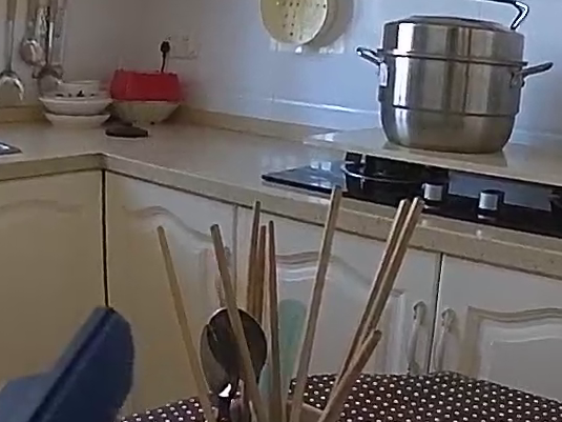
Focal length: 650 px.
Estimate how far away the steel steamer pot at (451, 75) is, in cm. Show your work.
True span ~ 29.7 cm
Edge pixels: (379, 111), (523, 56)
Apparent span = sqrt((523 - 379)**2 + (111 - 56)**2) = 154 px
Distance = focal length * true span / apparent span = 650 * 29.7 / 154 = 125.4 cm
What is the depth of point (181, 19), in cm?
204.1
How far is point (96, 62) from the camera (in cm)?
195.1
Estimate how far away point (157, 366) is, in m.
1.354
